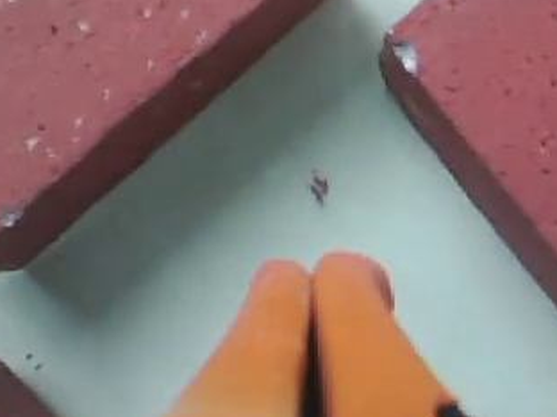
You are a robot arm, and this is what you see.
Is pixel (x=240, y=11) further away from the camera than pixel (x=241, y=296)? (yes/no)
No
I want to know how far pixel (x=498, y=8) is from the camera. Report lengths in millimetres.
193 mm
Could you estimate how far pixel (x=27, y=277) is from the camera? Report lengths in millimetres.
244 mm
Can you tell how far pixel (x=109, y=294) is from the camera? Report lengths in millimetres.
243 mm
If I'm looking through this camera, how far away is pixel (x=106, y=182)? Report lengths in millimetres.
230 mm
Can you tell how far pixel (x=177, y=109) is from the camera? Report lengths in millimetres.
221 mm
